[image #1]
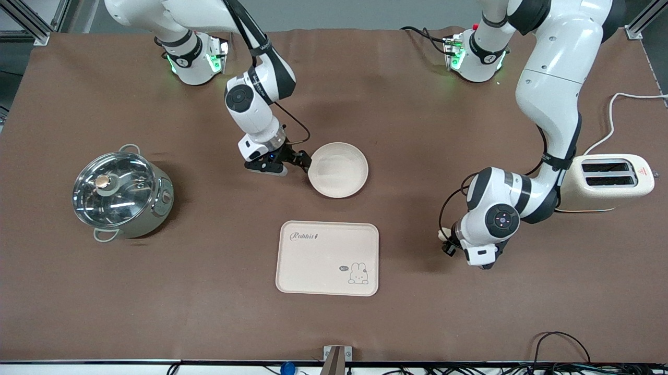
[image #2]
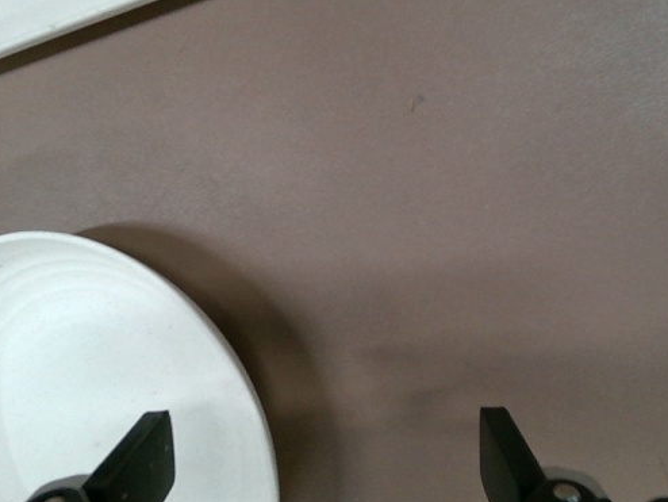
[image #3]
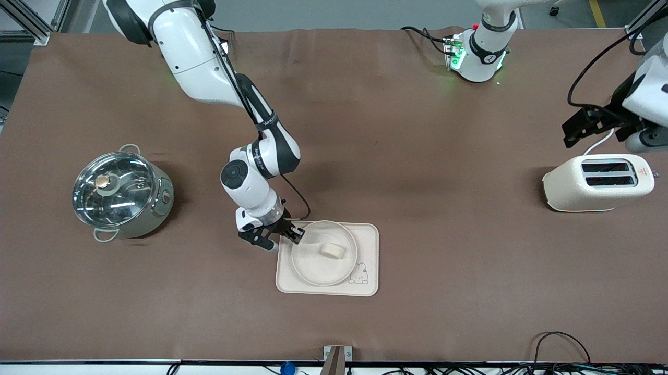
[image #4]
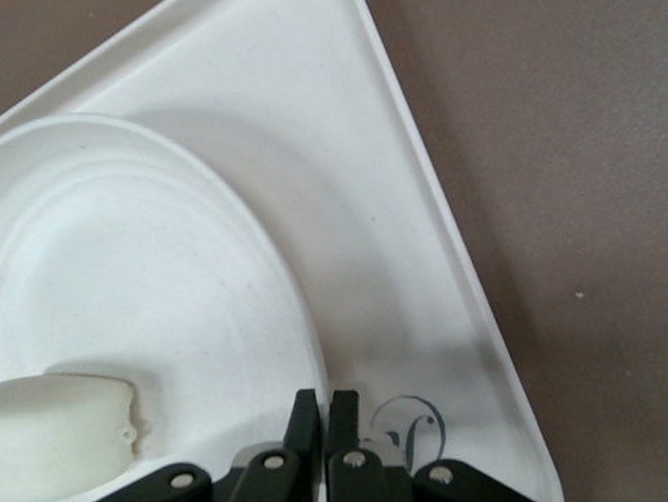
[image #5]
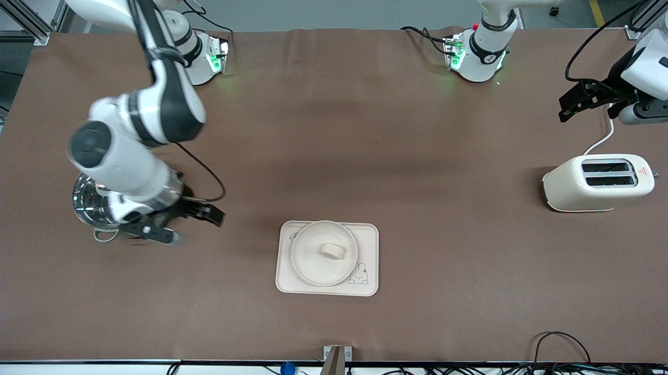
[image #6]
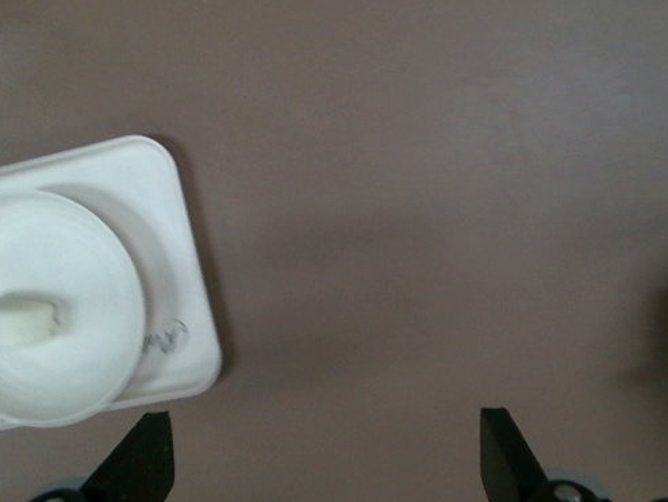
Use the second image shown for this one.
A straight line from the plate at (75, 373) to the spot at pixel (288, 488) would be 10.6 cm long.
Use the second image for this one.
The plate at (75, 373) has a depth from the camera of 23.8 cm.
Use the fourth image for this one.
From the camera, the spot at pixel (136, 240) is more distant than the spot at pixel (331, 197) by 2.7 cm.
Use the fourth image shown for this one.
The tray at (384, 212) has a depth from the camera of 16.6 cm.
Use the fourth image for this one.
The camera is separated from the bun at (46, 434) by 18.3 cm.
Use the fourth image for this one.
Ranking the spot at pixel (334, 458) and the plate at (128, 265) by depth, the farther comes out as the plate at (128, 265).
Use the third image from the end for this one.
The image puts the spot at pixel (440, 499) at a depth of 10.3 cm.
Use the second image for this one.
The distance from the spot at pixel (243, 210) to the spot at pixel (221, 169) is 1.9 cm.
